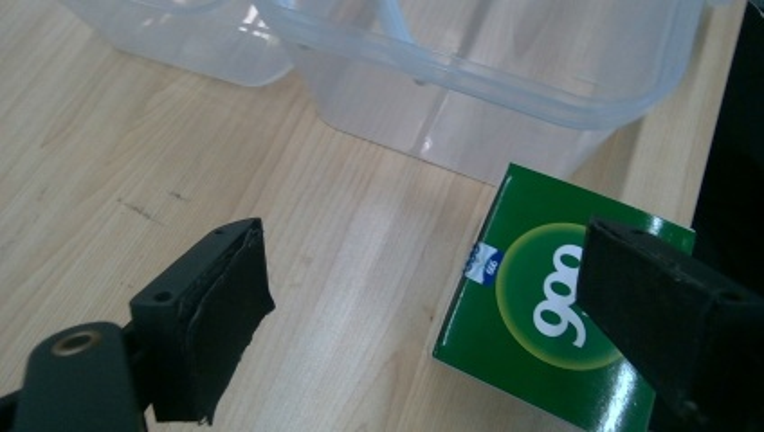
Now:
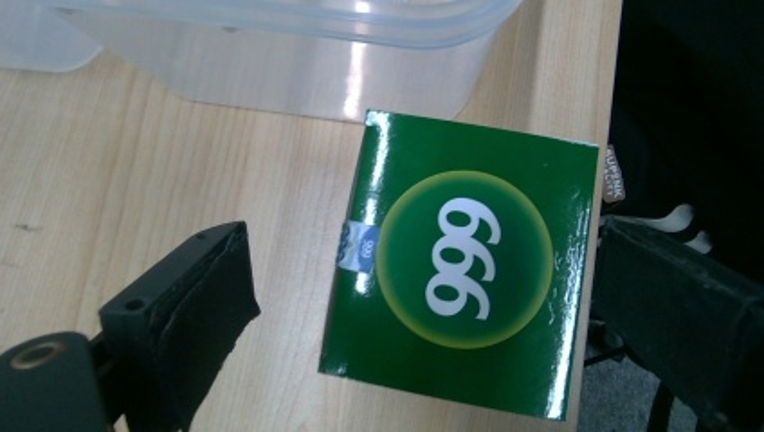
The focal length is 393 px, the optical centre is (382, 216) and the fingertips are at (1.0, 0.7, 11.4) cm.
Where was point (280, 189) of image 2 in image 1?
[391, 214]
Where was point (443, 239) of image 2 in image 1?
[555, 274]
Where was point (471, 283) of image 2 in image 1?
[572, 314]
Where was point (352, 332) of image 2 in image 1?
[467, 330]
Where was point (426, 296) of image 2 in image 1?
[533, 316]
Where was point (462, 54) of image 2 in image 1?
[584, 140]
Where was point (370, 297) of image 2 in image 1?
[487, 306]
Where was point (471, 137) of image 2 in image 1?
[589, 201]
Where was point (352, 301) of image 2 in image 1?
[472, 306]
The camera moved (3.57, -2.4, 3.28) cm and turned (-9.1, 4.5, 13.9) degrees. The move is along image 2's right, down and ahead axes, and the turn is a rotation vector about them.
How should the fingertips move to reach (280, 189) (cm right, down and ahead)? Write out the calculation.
Match in image 1: (391, 214)
Lens distortion: small
Corrected for the turn = (391, 214) rotated by (9.1, -4.5, -13.9) degrees = (352, 153)
Parallax in x = 352 - 280 = 72 px
Pixels from centre = 352 - 382 = -30 px
Depth = (focal length · move right - pixels from centre · move ahead) / parallax = (393 · 3.57 - (-30) · 3.28) / 72 = (1403.01 - (-98.4)) / 72 = 1501.41 / 72 = 20.9 cm
Right of the camera = (x - centre x) · depth / focal length = (280 - 382) · 20.9 / 393 = -5.4 cm
Down from the camera = (y - centre y) · depth / focal length = (189 - 216) · 20.9 / 393 = -1.4 cm
Offset = (right, down, depth) - fingertips = (-5.4, -1.4, 20.9) - (1.0, 0.7, 11.4) = (-6.4, -2.1, 9.5) cm
Is that point where the fingertips would close? no
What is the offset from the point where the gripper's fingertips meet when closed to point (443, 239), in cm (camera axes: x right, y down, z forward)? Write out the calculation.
Match in image 1: (555, 274)
Lens distortion: small
Corrected for the turn = (555, 274) rotated by (9.1, -4.5, -13.9) degrees = (520, 173)
Parallax in x = 520 - 443 = 77 px
Pixels from centre = 520 - 382 = 138 px
Depth = (focal length · move right - pixels from centre · move ahead) / parallax = (393 · 3.57 - 138 · 3.28) / 77 = (1403.01 - 452.64) / 77 = 950.37 / 77 = 12.3 cm
Right of the camera = (x - centre x) · depth / focal length = (443 - 382) · 12.3 / 393 = 1.9 cm
Down from the camera = (y - centre y) · depth / focal length = (239 - 216) · 12.3 / 393 = 0.7 cm
Offset = (right, down, depth) - fingertips = (1.9, 0.7, 12.3) - (1.0, 0.7, 11.4) = (0.9, 0.0, 0.9) cm
Is that point where the fingertips would close? maybe
